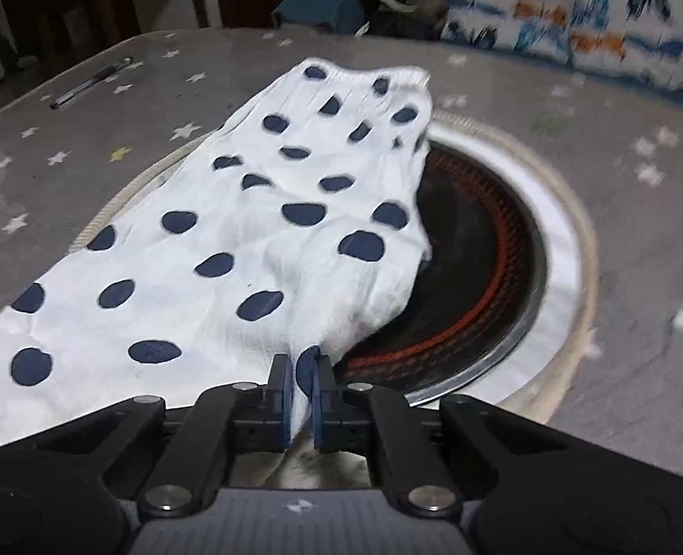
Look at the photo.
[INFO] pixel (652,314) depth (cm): 18.4
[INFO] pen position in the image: (90,83)
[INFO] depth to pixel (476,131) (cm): 32.4
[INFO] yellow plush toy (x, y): No yellow plush toy visible
